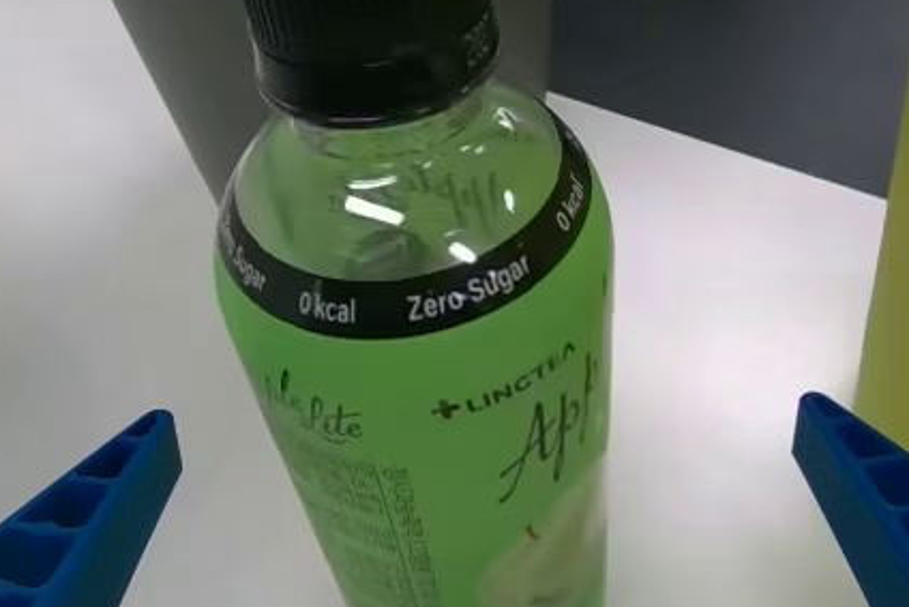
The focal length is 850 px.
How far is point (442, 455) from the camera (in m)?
0.12
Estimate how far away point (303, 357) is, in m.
0.11
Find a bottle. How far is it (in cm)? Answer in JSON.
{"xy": [414, 288], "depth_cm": 10.7}
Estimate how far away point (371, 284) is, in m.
0.11
